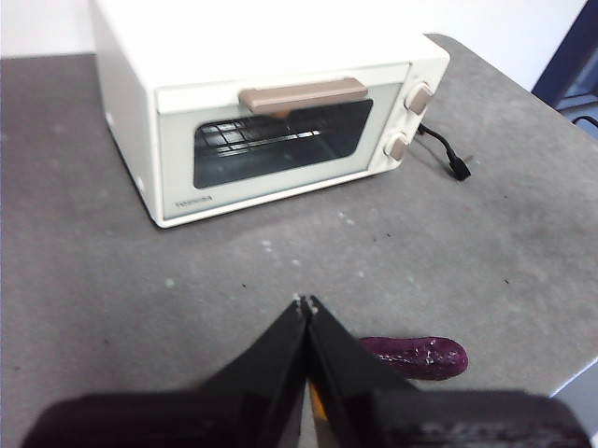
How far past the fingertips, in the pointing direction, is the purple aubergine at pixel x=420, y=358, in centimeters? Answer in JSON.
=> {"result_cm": 24.3}
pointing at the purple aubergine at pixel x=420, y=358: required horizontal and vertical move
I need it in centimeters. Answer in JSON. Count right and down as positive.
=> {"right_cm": 11.3, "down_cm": 20.1}
